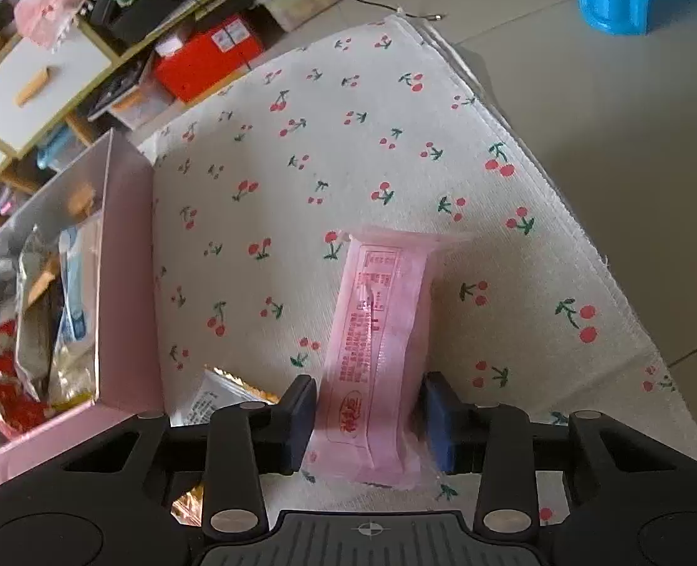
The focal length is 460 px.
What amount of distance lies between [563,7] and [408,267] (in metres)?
0.764

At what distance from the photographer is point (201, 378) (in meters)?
0.214

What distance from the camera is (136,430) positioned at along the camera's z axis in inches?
3.22

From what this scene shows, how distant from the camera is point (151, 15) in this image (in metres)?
0.754

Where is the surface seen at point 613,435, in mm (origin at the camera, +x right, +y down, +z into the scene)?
(49, 29, 74)

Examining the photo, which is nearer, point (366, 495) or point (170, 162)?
point (366, 495)

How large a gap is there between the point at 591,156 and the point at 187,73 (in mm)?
815

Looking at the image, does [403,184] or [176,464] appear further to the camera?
[403,184]

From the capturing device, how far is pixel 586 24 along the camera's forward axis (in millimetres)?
602

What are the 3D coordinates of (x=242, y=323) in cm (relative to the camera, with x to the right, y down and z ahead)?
(-5.0, 1.9, 21.7)

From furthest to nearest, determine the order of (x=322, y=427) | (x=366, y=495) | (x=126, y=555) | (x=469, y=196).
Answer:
(x=469, y=196), (x=366, y=495), (x=322, y=427), (x=126, y=555)

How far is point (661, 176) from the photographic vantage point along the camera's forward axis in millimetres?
473

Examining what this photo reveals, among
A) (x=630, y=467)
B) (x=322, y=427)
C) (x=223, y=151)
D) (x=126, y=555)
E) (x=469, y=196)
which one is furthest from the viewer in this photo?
(x=223, y=151)

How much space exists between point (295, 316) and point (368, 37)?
0.611ft

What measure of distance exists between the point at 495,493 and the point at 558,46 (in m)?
0.744

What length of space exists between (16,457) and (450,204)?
0.276 metres

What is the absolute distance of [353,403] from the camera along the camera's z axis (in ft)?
0.428

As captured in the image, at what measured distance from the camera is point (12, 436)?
7.82 inches

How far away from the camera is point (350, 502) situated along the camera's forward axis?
16.0 centimetres

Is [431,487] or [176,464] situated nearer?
[176,464]

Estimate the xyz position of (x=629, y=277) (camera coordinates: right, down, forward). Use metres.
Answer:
(0.315, -0.005, 0.456)

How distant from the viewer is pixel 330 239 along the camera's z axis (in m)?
0.215

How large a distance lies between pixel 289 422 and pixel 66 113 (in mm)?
1099
